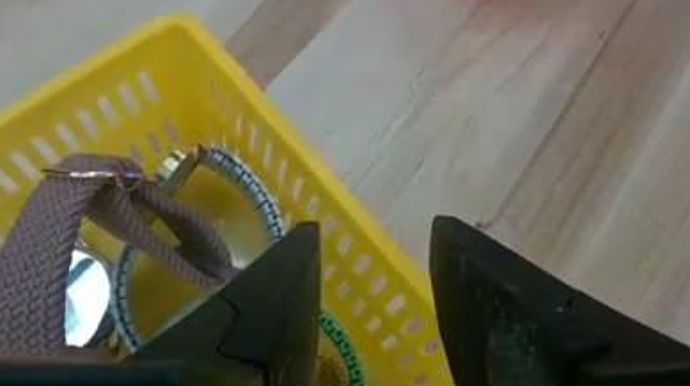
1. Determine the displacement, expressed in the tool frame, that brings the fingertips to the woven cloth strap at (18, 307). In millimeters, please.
Left 78 millimeters, down 21 millimeters, forward 8 millimeters.
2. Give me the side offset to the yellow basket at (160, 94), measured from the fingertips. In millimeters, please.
Left 64 millimeters.
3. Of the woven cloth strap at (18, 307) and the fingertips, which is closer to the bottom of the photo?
The woven cloth strap at (18, 307).
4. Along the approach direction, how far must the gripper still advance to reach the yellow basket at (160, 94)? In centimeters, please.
8 centimeters.
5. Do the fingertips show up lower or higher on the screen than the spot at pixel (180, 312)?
Higher.
